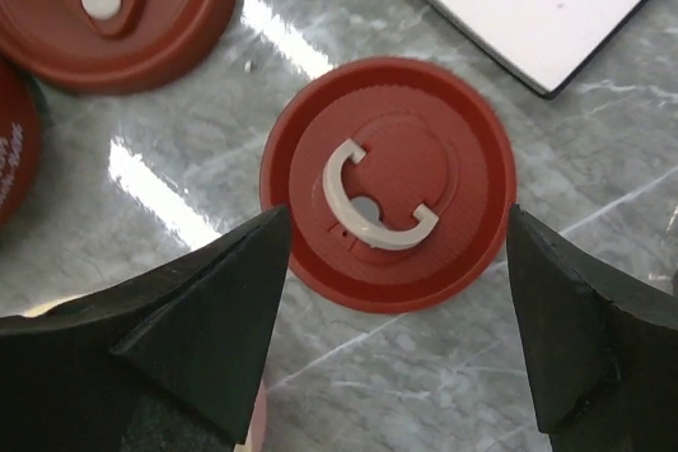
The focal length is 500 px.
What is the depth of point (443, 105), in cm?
23.4
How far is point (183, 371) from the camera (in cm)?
8.3
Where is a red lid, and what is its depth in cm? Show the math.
Location: (391, 133)
Edges: (338, 69), (444, 299)
Apparent size = sqrt((444 - 338)^2 + (299 - 69)^2) = 253 px
Actual size ≈ 11.2 cm
Depth = focal length * actual size / apparent size = 500 * 11.2 / 253 = 22.1 cm
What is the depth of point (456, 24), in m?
0.23
